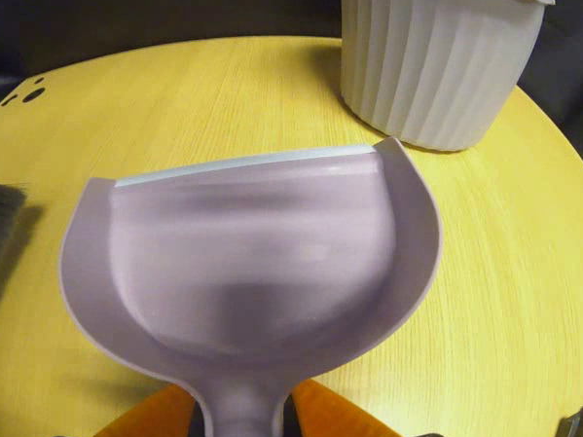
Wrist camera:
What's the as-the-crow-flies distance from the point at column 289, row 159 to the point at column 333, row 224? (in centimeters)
5.0

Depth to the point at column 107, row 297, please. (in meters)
0.140

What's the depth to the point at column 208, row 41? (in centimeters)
36.7

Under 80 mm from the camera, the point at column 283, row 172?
no

